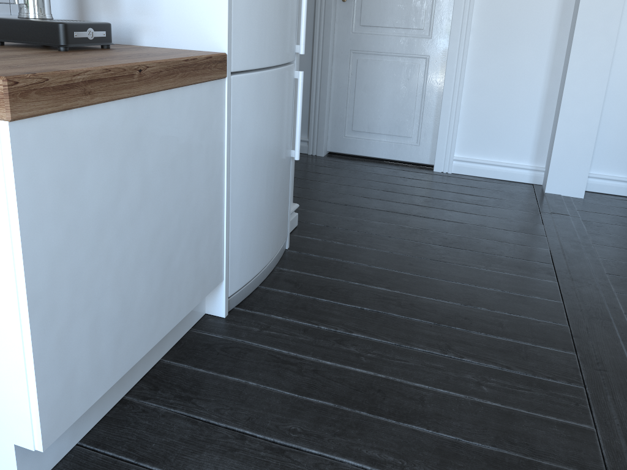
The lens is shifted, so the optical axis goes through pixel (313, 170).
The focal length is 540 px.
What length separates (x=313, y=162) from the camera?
3787 mm

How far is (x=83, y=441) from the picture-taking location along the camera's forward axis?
4.19 ft

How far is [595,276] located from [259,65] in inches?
65.5

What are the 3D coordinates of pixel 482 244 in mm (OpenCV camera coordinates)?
(796, 348, 2545)

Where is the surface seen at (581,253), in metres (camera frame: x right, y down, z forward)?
(1.24, 0.38, 2.50)

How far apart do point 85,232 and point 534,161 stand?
311 cm

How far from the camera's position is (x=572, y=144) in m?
3.26

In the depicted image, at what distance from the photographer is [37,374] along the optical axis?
1.02 metres

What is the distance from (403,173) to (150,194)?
8.35 ft

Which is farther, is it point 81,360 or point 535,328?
point 535,328

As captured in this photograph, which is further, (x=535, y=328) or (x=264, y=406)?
(x=535, y=328)

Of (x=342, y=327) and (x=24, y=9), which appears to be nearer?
(x=24, y=9)

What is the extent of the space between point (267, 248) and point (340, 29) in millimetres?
2165

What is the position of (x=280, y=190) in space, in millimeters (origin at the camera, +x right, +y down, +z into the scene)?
(-129, 78, 2128)

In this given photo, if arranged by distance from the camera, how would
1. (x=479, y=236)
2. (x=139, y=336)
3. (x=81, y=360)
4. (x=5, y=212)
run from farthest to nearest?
(x=479, y=236) → (x=139, y=336) → (x=81, y=360) → (x=5, y=212)

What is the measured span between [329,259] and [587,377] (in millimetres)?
1046

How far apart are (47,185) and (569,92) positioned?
9.93 ft

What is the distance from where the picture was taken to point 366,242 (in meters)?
2.49

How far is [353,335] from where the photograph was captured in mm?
1767

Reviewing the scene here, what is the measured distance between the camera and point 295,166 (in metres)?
3.67

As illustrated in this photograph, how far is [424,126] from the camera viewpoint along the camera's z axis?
376 cm

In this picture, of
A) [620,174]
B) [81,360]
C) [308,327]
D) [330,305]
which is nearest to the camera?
[81,360]

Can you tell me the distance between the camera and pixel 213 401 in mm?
1427
